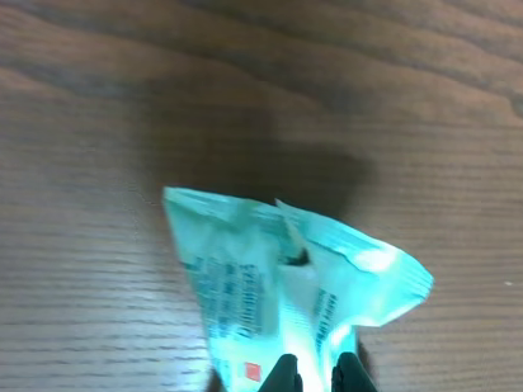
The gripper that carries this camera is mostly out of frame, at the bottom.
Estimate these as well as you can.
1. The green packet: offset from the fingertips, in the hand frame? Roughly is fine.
Travel 1cm left, 0cm up and 3cm forward.
